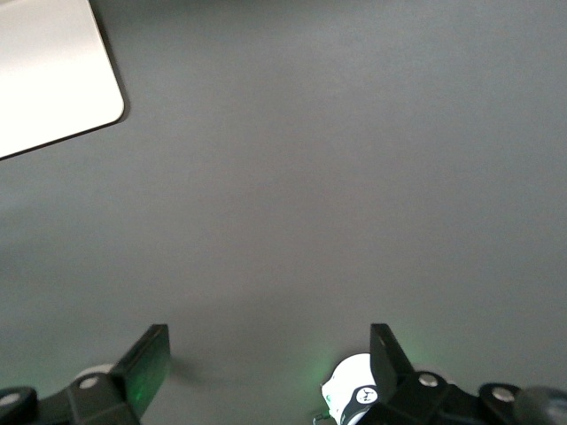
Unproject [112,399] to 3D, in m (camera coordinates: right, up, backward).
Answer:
(-0.044, -0.047, -0.086)

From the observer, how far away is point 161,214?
0.691 meters

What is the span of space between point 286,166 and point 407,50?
30.0 centimetres

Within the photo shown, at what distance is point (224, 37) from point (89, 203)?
0.426m

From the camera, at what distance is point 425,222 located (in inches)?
26.10

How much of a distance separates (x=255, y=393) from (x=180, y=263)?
337 millimetres

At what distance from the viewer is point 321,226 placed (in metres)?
0.676

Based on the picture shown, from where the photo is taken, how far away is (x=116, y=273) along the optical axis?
721 millimetres

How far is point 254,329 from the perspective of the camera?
0.726 metres

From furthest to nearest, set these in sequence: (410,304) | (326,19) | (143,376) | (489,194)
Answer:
(410,304), (489,194), (326,19), (143,376)

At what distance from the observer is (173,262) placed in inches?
27.89

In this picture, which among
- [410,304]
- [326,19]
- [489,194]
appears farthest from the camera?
[410,304]

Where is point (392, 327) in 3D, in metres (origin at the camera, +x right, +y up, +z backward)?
(0.217, -0.237, -0.706)

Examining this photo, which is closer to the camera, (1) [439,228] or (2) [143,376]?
(2) [143,376]

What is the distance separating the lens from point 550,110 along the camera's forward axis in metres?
0.613

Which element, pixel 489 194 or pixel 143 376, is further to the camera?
pixel 489 194

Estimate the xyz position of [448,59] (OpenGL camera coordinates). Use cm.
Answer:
(28.9, 27.5, -60.7)

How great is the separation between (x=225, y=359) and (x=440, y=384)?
72.7cm

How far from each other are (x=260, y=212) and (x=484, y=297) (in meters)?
0.481

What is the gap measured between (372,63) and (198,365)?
715mm

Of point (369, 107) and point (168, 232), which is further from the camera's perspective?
point (168, 232)

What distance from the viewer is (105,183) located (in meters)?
0.685

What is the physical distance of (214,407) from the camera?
2.515 ft
